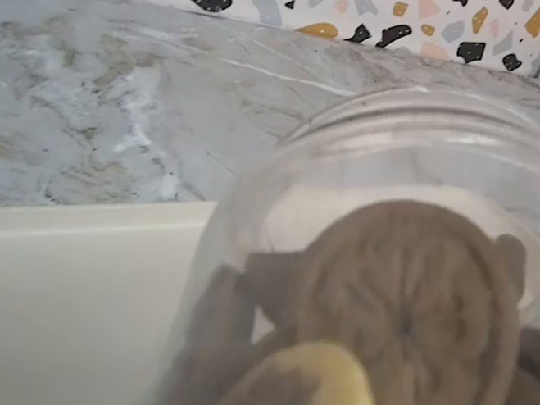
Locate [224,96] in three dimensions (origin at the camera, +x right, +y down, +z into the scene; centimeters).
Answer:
(-3.2, -8.2, 47.0)

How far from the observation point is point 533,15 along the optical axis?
2.489 ft

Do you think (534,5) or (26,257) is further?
(534,5)

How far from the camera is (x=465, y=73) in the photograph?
2.303 ft

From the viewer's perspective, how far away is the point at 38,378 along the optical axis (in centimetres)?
27.2

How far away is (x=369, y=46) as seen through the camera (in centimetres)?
64.4

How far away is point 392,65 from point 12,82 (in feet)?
1.253

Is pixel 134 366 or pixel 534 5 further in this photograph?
pixel 534 5

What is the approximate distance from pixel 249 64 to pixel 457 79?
0.981 ft

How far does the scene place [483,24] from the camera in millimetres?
741

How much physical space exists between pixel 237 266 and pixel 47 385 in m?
0.212

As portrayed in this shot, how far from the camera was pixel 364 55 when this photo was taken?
24.60 inches

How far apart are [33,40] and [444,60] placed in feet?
1.567

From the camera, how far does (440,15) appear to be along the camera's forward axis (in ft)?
2.319

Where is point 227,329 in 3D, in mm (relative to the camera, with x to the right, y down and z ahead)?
(-4, 15, 77)

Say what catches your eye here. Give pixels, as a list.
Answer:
- clear jar (424,190)

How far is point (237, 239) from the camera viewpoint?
8.5 centimetres

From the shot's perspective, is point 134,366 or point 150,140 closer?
point 134,366
